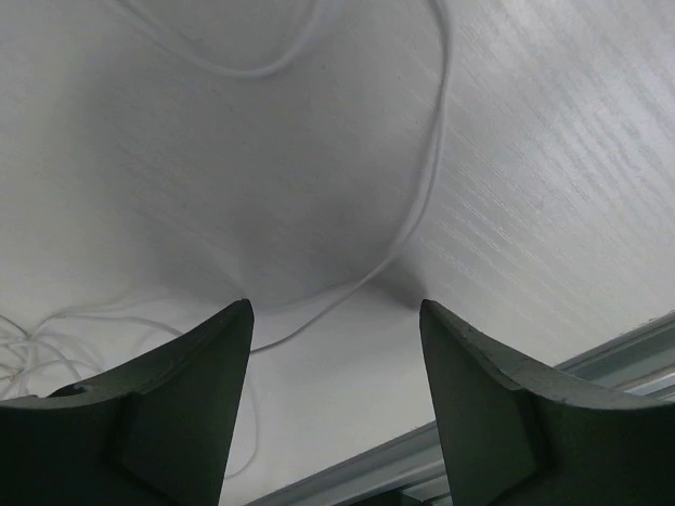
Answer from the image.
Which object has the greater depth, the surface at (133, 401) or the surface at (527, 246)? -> the surface at (527, 246)
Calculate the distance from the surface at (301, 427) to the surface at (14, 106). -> 17.9 centimetres
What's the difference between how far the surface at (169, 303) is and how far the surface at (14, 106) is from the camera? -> 4.8 centimetres
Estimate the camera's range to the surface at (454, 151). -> 11.1 centimetres
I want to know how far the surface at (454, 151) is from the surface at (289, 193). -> 4.6 centimetres
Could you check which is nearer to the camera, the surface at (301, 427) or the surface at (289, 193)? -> the surface at (289, 193)
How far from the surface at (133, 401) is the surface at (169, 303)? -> 9.0 centimetres
